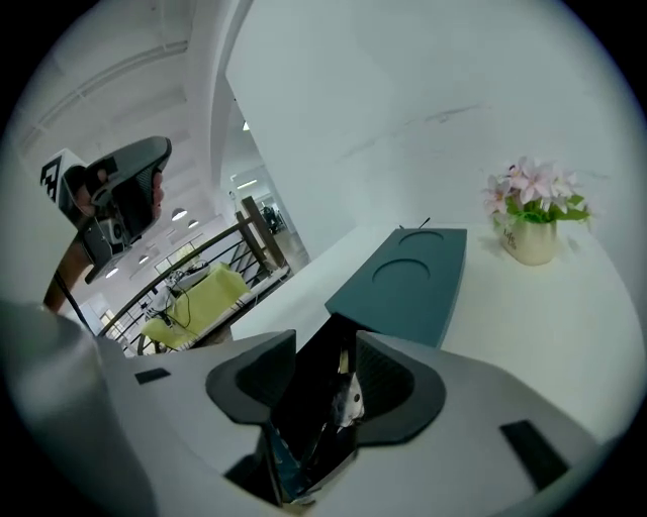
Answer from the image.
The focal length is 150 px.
What's the camera depth reading for the surface at x=356, y=156, in m?

0.474

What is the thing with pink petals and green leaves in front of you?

A small potted flower arrangement.

Tell me the distance from the viewpoint to the spot at x=409, y=278. Use m.

0.196

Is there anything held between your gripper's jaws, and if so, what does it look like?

Something dark and shiny with a pale patch seems to be between the jaws, but it's not clear what it is.

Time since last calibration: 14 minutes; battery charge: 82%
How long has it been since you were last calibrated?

It has been 14 minutes since my last calibration.

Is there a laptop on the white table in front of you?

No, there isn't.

